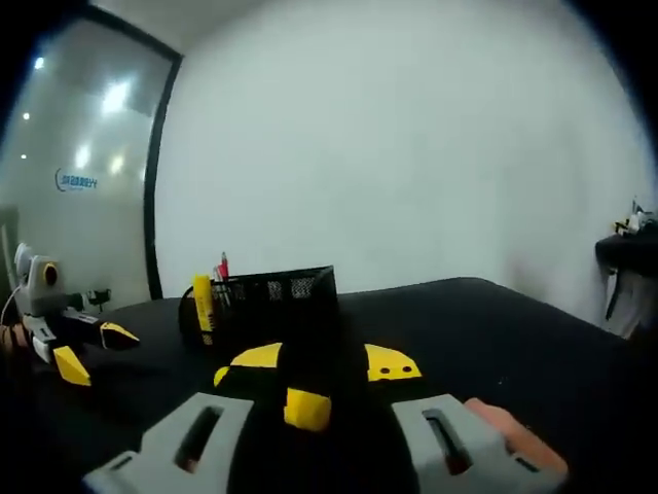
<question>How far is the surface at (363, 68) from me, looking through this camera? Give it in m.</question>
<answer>0.562 metres</answer>
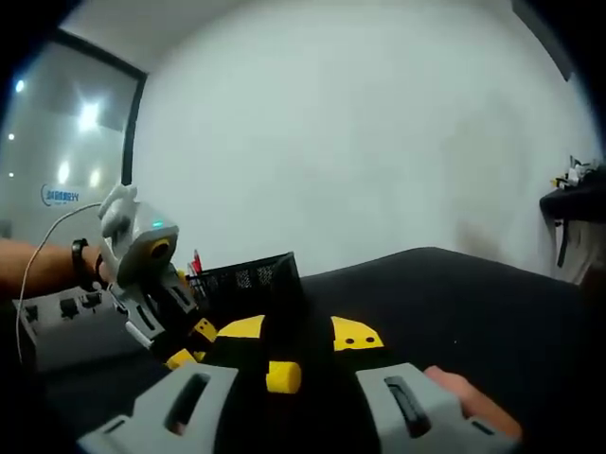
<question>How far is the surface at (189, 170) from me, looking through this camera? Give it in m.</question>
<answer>0.700 metres</answer>
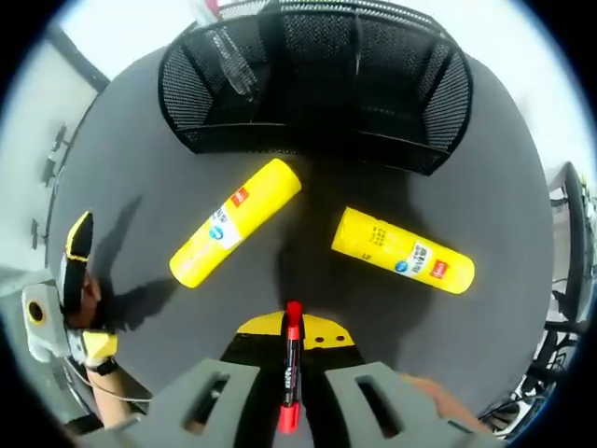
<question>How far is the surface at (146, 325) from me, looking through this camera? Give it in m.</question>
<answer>0.134 metres</answer>
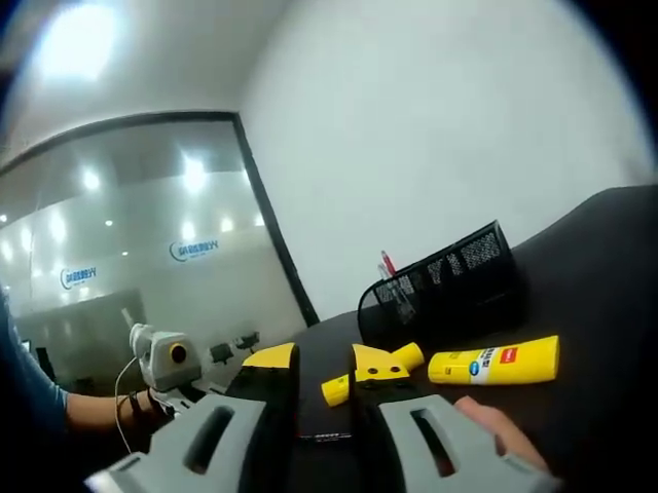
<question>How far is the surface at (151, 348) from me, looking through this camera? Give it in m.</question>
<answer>0.162 metres</answer>
